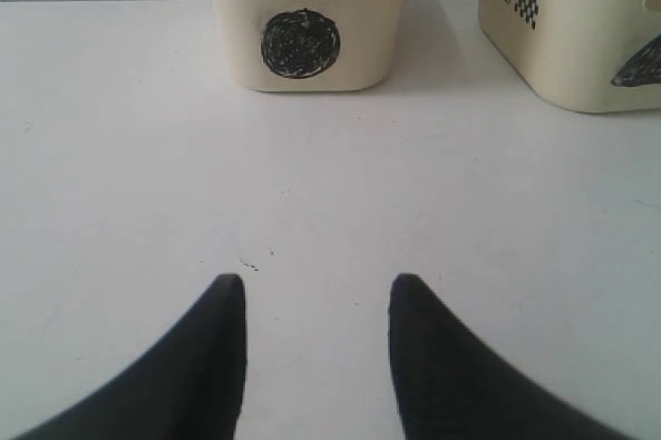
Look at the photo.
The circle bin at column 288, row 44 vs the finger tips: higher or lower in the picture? higher
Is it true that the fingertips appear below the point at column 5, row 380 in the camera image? no
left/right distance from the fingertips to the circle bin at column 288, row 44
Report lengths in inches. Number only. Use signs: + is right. -0.8
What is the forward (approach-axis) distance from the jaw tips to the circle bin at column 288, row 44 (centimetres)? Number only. 36.7
